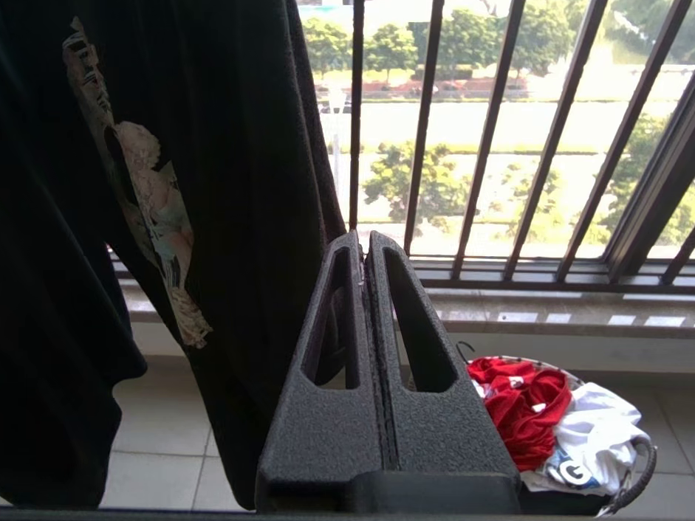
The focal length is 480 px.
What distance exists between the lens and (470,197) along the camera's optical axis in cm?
103.6

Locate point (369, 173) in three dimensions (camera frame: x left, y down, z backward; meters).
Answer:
(-0.043, -0.185, -1.021)

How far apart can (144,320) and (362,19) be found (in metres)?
0.85

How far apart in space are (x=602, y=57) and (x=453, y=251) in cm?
49.4

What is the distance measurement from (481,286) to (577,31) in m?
0.58

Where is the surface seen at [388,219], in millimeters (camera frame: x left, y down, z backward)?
(-90, -94, -1115)

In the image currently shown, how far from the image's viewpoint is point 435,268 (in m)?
1.19

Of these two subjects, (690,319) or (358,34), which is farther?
(690,319)

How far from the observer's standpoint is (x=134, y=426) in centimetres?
123.1

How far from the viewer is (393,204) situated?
1.08 meters

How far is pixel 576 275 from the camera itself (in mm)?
1204

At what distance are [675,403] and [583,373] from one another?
0.26 meters

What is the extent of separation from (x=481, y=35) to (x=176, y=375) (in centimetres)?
112.7

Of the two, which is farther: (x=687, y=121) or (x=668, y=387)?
(x=668, y=387)

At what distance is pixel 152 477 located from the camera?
1.15 meters

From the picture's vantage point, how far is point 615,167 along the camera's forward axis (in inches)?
39.26

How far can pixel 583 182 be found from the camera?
104.6 cm

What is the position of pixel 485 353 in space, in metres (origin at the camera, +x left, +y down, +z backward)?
(-0.351, 0.240, -1.251)

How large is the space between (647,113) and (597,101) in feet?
0.37

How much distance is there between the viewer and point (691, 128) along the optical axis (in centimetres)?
94.3
